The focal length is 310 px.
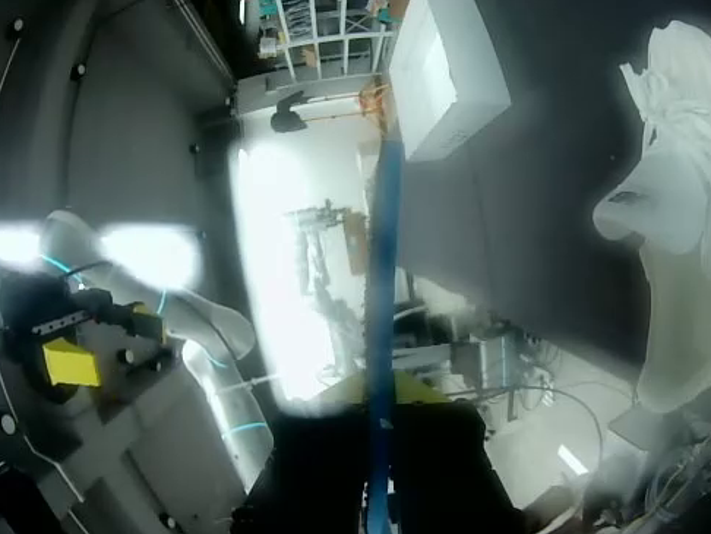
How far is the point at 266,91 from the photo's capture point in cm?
450.6

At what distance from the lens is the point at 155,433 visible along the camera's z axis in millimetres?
2269

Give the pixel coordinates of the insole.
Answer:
(382, 328)

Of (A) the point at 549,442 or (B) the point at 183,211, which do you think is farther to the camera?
(B) the point at 183,211

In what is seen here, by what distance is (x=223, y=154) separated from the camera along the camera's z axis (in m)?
4.516

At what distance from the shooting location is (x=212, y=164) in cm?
448.7

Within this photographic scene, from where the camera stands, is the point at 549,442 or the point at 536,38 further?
the point at 549,442

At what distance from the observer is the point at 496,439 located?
238.4 centimetres

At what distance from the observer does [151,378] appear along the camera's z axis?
2.576 meters

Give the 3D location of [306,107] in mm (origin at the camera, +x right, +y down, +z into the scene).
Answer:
(-856, -2607, 4580)

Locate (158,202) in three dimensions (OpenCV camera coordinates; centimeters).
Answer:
(-244.6, -76.2, 320.0)

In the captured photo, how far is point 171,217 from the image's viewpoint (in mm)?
3515

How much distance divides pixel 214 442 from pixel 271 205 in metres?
3.529

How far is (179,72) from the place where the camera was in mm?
3049

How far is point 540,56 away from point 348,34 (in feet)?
13.604

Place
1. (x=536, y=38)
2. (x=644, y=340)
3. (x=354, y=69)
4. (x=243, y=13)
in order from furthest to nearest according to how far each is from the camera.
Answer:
(x=354, y=69) → (x=243, y=13) → (x=536, y=38) → (x=644, y=340)

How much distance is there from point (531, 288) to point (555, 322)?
0.257 ft

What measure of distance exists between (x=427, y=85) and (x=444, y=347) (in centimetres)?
195.6
